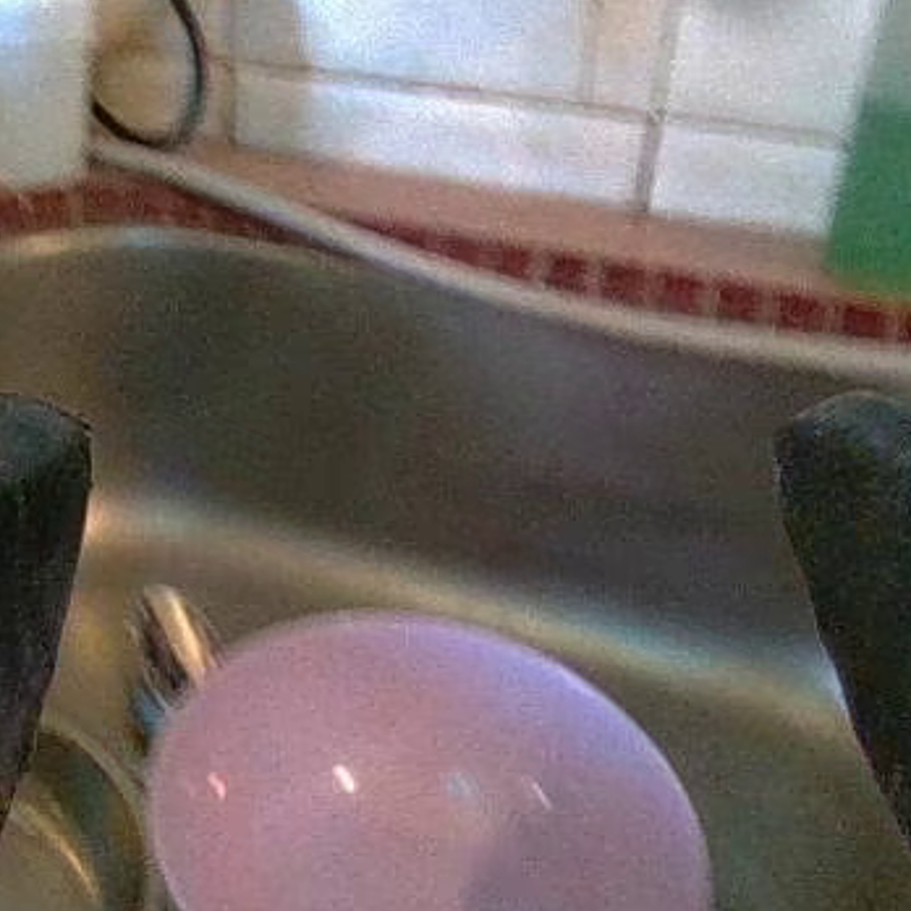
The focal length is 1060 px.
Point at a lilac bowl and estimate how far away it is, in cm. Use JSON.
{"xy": [420, 807], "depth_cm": 30.8}
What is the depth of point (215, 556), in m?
0.427
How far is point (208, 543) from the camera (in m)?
0.430
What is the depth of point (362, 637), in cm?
33.4
